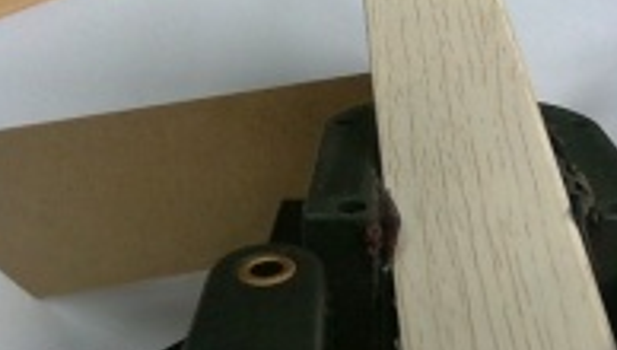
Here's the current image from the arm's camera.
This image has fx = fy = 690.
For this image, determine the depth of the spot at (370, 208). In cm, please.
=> 8.2 centimetres.
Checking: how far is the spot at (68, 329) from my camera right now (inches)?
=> 10.0 inches.
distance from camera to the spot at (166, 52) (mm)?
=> 352 millimetres.
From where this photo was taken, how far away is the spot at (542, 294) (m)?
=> 0.072 metres.
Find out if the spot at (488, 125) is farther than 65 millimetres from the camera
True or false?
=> True.
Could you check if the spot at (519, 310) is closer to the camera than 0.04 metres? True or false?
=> False.
